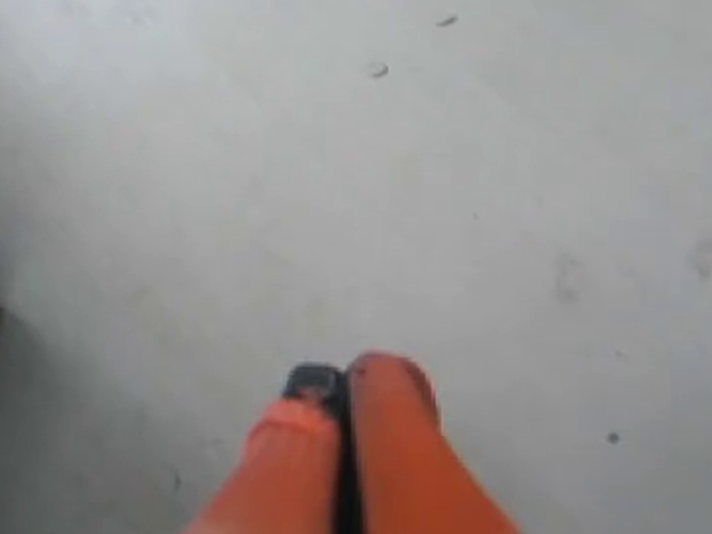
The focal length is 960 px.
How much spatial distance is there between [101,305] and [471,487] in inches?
5.77

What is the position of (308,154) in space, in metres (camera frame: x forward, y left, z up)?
(0.203, 0.010, 0.024)

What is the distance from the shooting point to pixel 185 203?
0.695 ft

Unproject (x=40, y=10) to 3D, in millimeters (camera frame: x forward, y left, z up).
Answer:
(215, 71, 58)

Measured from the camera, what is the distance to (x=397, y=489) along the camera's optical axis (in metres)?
0.089

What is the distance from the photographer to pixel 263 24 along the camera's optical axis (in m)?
0.201

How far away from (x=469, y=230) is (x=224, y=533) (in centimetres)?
12.4

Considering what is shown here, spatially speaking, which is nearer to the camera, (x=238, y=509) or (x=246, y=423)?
(x=238, y=509)

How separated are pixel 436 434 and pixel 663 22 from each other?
11.6 centimetres

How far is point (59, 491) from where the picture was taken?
22.7 cm

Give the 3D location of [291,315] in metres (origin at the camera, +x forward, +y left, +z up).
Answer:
(0.208, 0.014, -0.010)

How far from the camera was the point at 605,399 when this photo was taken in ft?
0.634

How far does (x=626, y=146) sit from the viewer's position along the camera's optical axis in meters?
0.187

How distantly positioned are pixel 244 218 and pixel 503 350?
0.201 ft

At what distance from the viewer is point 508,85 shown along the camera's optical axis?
191 millimetres

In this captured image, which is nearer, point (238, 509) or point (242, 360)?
point (238, 509)

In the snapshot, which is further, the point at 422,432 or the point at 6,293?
the point at 6,293

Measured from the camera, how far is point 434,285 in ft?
0.654

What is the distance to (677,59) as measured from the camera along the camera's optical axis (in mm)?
183

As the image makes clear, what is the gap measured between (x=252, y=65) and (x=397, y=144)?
36 mm

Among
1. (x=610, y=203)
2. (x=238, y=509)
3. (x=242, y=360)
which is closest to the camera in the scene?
(x=238, y=509)

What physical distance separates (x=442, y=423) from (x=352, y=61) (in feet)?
0.252

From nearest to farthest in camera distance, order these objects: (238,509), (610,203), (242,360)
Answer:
1. (238,509)
2. (610,203)
3. (242,360)
